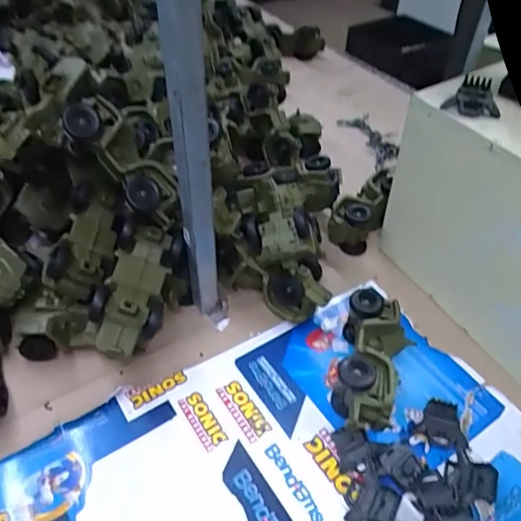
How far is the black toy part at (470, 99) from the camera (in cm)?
59.5
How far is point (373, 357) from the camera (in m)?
0.582
